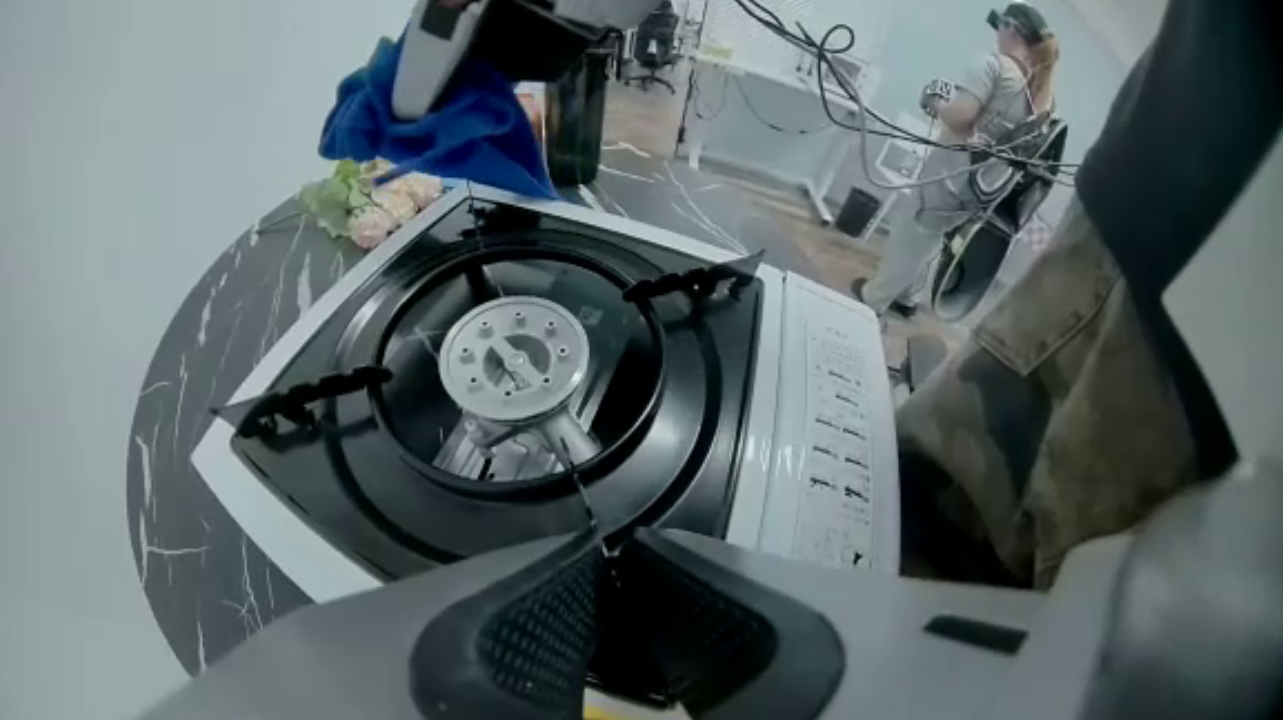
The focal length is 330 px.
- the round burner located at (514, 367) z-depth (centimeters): 15.0
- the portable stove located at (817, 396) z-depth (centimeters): 14.6
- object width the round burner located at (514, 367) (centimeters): 6.6
